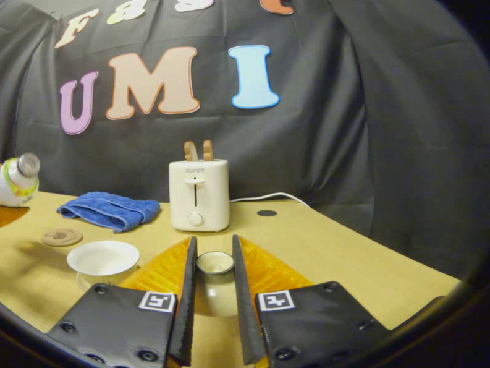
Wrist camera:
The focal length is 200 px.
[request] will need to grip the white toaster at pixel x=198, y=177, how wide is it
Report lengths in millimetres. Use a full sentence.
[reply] The white toaster at pixel x=198, y=177 is roughly 128 mm across.
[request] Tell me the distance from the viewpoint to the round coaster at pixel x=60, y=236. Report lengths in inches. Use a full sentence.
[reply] From the lens, the round coaster at pixel x=60, y=236 is about 11.4 in away.
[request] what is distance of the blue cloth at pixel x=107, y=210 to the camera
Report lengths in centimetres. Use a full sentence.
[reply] In this image, the depth of the blue cloth at pixel x=107, y=210 is roughly 42.9 cm.
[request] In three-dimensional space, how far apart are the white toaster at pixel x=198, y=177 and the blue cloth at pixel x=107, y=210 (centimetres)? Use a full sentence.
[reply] The actual distance between the white toaster at pixel x=198, y=177 and the blue cloth at pixel x=107, y=210 is close to 25.8 cm.
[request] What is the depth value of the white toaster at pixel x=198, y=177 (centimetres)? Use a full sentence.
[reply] Along the camera's viewing axis, the white toaster at pixel x=198, y=177 is 40.6 cm out.
